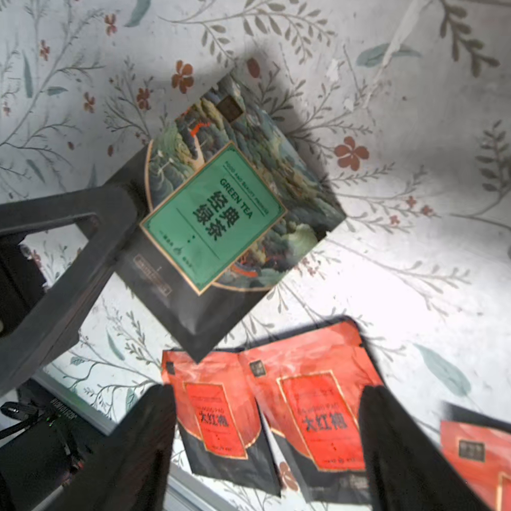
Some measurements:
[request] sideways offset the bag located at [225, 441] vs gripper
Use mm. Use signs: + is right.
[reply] -31
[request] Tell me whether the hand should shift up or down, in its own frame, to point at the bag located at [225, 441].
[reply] down
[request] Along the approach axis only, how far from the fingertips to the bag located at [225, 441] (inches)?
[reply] 3.0
